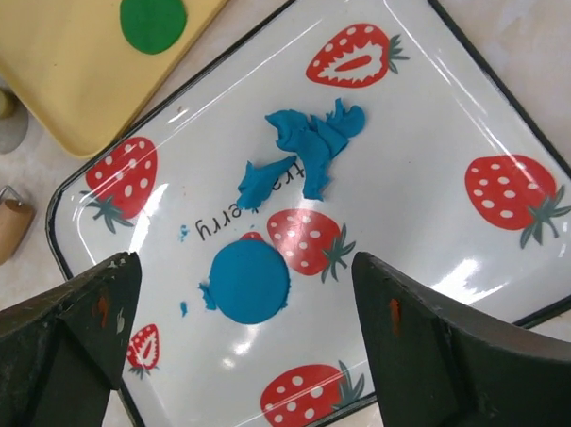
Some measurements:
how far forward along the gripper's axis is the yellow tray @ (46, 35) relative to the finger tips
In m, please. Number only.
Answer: 0.290
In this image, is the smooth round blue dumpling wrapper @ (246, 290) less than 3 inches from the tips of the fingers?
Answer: no
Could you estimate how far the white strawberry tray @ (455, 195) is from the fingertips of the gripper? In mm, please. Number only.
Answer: 182
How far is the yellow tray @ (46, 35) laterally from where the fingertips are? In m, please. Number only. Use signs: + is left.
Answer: +0.192
